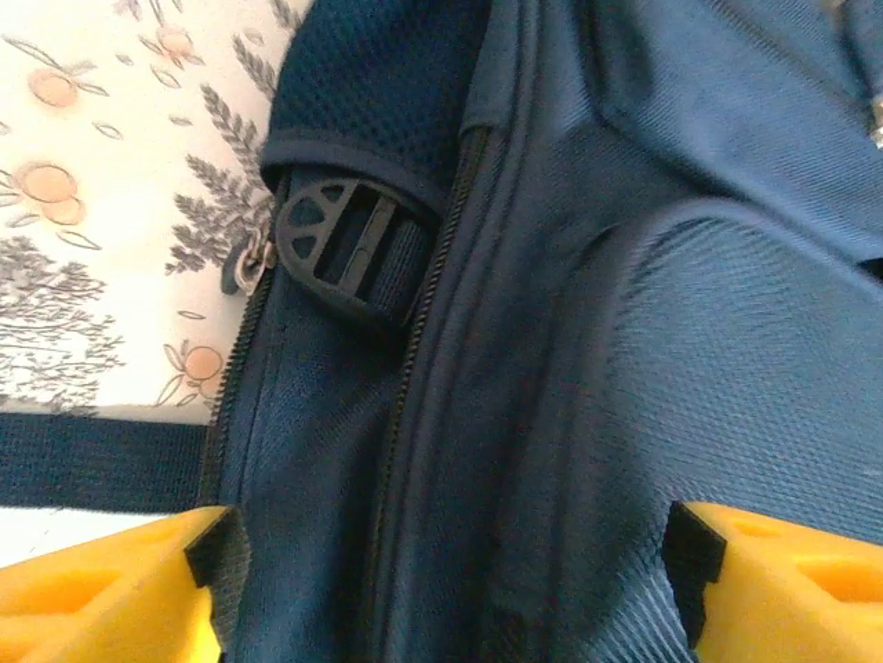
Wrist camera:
From the tips of the fingers, how far is it to the bag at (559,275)? Measure in cm. Round it. Answer in JSON.
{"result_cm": 5}
how far from the zip at (467,178) are the gripper tips right now
Measure in cm. Round it. Answer in JSON.
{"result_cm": 7}
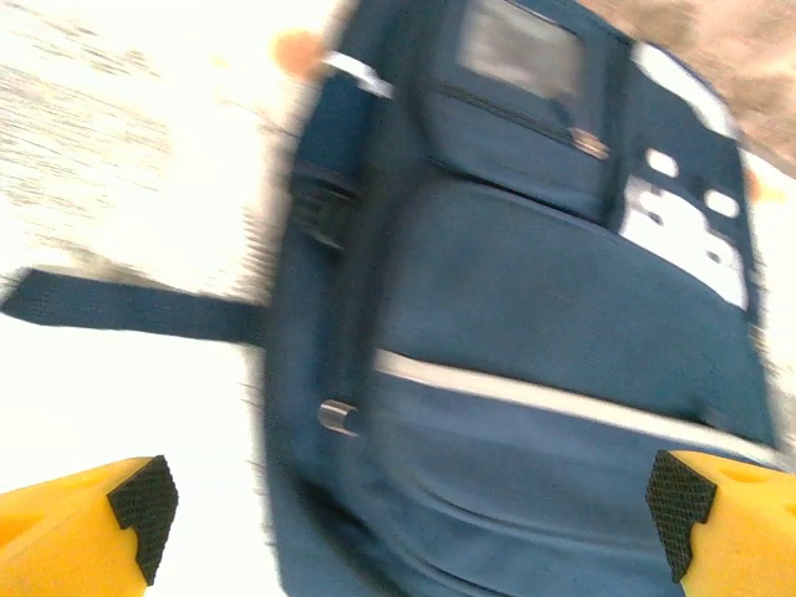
From the tips of the fingers, how far is it to the navy fabric at (47,299)? Measure in cm. Round it. Answer in JSON.
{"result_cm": 23}
how far from the zip at (581,139) are the gripper tips right now
Measure in cm. Round it. Answer in JSON.
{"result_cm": 26}
